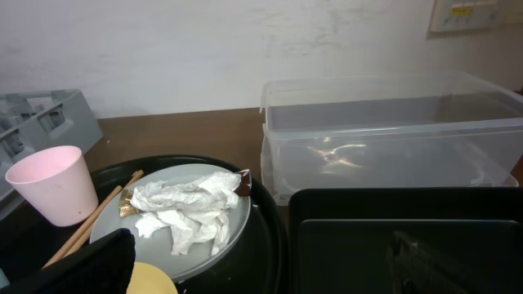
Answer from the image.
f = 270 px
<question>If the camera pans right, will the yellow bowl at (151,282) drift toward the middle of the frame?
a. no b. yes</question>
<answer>a.</answer>
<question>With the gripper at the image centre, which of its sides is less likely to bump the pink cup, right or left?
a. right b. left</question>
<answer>a.</answer>
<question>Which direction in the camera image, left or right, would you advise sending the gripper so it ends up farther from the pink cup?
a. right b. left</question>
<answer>a.</answer>
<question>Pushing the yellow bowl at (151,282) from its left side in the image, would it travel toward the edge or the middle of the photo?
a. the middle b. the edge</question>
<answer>a.</answer>
